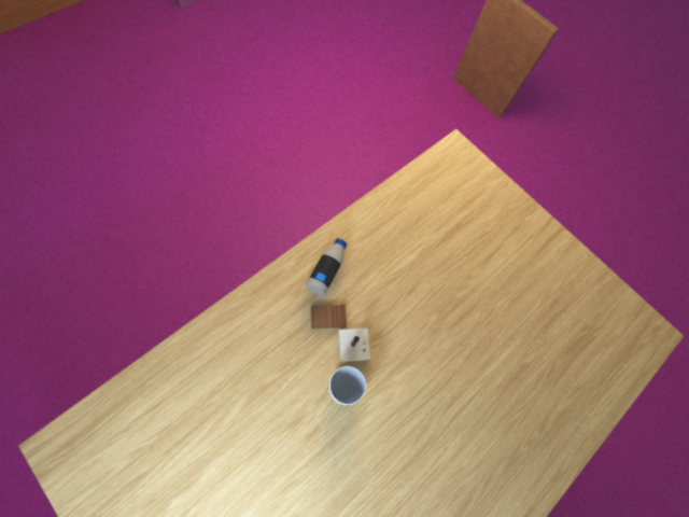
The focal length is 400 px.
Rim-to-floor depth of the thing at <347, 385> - 7.8 cm
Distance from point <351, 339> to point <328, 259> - 18.2 cm
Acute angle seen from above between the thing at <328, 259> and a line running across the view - 63 degrees
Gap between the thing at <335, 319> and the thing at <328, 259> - 2.1 cm
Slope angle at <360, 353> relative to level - 3 degrees
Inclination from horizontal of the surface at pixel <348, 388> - 2 degrees
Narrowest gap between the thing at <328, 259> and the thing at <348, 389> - 16.6 cm
